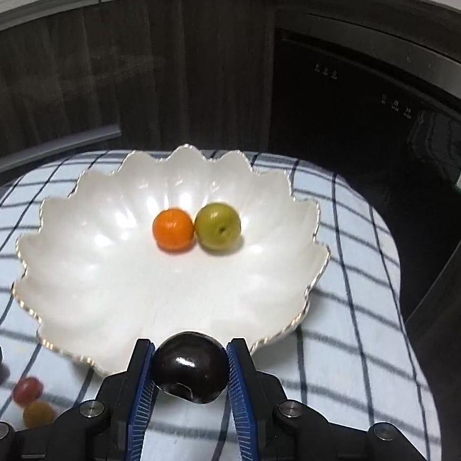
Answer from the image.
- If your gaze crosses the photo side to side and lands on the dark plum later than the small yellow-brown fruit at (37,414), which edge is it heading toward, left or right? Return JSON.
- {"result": "right"}
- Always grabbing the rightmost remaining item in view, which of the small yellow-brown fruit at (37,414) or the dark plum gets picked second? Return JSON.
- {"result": "the small yellow-brown fruit"}
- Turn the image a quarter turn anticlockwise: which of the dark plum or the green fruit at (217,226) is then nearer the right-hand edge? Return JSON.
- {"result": "the dark plum"}
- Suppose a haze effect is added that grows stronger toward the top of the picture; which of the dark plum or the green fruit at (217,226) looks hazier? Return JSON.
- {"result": "the green fruit"}
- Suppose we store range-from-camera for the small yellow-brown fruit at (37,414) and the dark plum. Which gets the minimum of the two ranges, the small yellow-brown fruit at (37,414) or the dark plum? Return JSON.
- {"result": "the dark plum"}
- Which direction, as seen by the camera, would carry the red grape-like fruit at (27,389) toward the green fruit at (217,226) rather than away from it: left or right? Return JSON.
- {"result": "right"}
